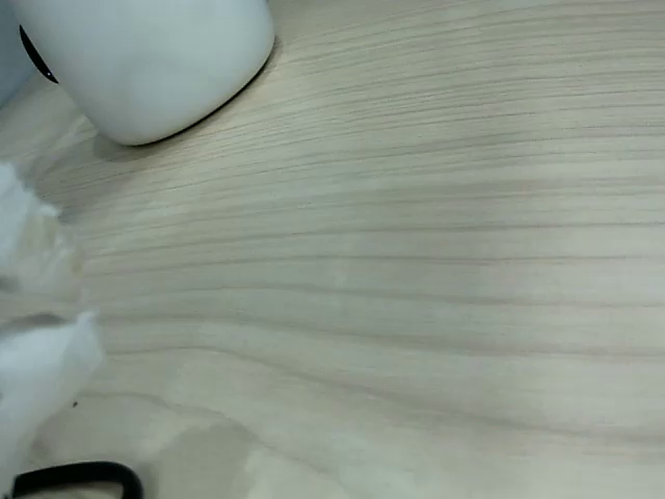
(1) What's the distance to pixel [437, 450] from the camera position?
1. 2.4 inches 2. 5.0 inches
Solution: 1
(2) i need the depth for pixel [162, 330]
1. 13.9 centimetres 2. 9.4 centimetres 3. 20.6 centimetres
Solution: 2
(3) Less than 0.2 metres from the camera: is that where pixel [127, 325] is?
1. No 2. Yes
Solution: 2
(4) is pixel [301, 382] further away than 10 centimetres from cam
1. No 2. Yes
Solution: 1
